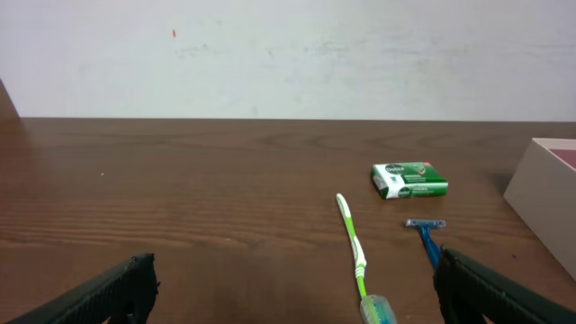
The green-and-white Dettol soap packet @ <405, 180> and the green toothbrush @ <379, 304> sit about 0.181 m from each other.
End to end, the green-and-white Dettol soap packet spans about 0.091 m.
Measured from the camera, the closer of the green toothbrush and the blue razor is the green toothbrush.
